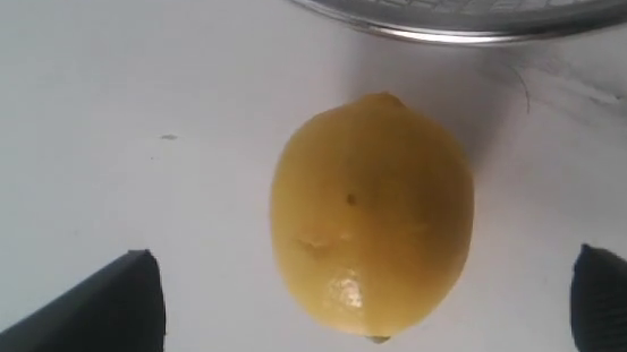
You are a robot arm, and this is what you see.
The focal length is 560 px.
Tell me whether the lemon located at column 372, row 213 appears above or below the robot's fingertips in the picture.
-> above
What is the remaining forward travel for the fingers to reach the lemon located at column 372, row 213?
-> 1.8cm
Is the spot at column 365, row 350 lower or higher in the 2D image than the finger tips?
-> lower
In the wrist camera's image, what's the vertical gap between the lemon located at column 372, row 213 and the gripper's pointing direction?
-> up: 0.8cm
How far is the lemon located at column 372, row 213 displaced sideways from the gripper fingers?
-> right: 0.1cm
